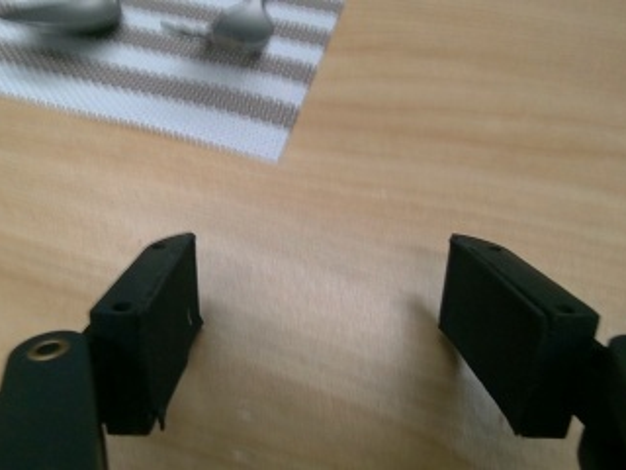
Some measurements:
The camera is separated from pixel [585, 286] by 120 mm.
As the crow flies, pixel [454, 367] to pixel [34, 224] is 120 mm.
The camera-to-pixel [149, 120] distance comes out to 139 mm.
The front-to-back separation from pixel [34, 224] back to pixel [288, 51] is 47 mm.
